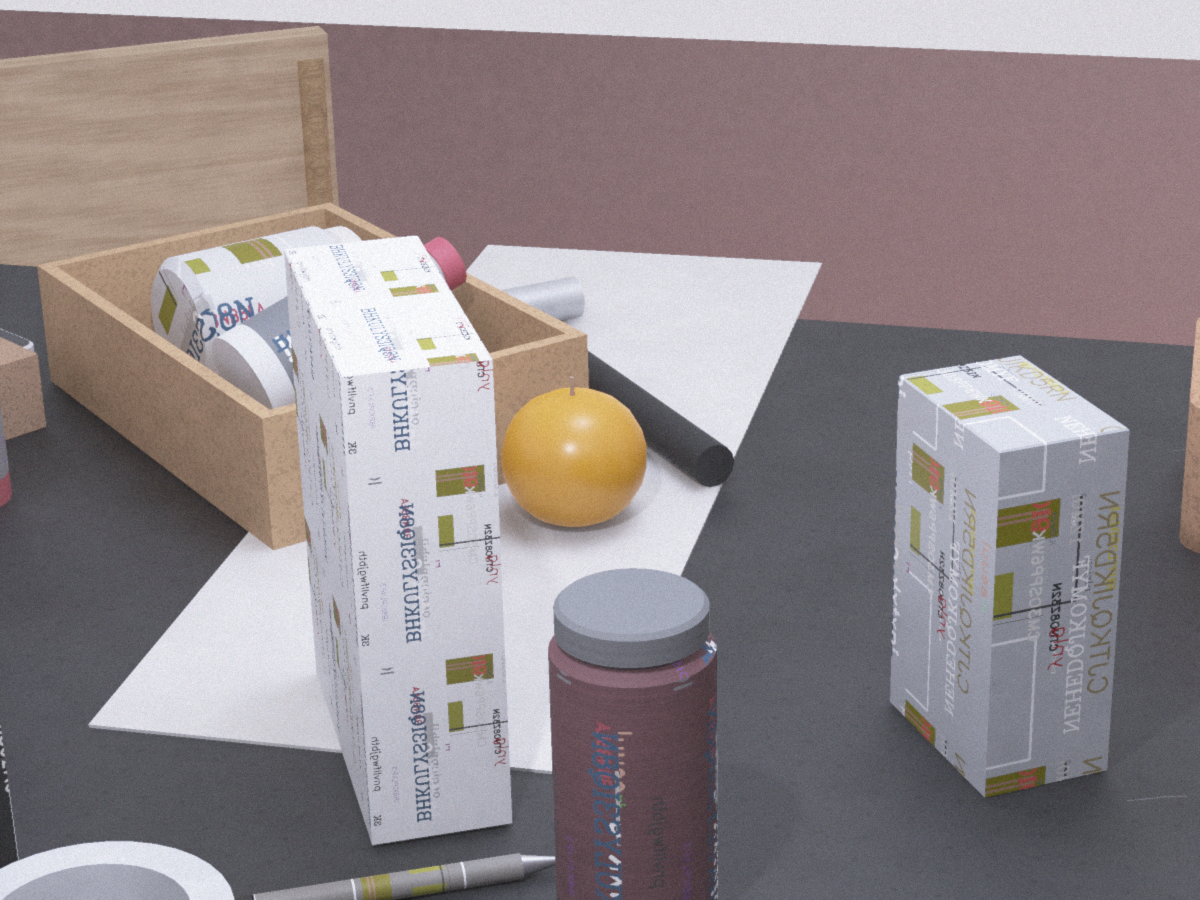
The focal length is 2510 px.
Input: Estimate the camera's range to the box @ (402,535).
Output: The range from the camera to the box @ (402,535) is 1001 mm.
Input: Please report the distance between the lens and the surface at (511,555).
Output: Seen from the camera, the surface at (511,555) lies at a depth of 1306 mm.
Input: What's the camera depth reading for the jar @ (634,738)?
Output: The depth of the jar @ (634,738) is 938 mm.
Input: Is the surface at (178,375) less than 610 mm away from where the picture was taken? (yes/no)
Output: No.
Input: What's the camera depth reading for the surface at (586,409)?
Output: The distance from the camera to the surface at (586,409) is 1306 mm.
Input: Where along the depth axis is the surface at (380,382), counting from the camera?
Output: The distance from the camera to the surface at (380,382) is 973 mm.
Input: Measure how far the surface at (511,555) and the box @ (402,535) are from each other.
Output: The straight-line distance between the surface at (511,555) and the box @ (402,535) is 308 mm.
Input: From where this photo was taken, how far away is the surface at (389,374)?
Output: Relative to the camera, the surface at (389,374) sits at a depth of 973 mm.
